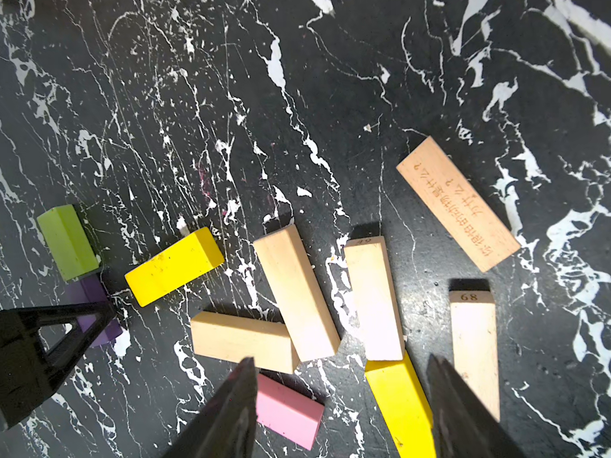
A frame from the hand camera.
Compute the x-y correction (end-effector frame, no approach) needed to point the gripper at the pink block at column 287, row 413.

4.5 cm left, 15.0 cm down.

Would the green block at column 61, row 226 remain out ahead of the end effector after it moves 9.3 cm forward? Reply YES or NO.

YES.

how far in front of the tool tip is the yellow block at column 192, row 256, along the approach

Approximately 12.4 cm.

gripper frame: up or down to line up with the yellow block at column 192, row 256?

Down.

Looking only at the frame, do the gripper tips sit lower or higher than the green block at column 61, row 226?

Lower.

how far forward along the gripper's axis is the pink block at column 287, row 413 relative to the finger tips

Approximately 7.5 cm.

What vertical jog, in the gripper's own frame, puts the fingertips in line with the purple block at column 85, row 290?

10.2 cm down.

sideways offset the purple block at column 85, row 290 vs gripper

23.9 cm left.

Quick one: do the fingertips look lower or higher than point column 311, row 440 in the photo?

Higher.

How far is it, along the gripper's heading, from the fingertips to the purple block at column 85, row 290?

Approximately 14.7 cm.

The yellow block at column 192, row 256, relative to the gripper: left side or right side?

Left.

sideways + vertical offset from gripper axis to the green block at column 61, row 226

25.3 cm left, 4.9 cm down.

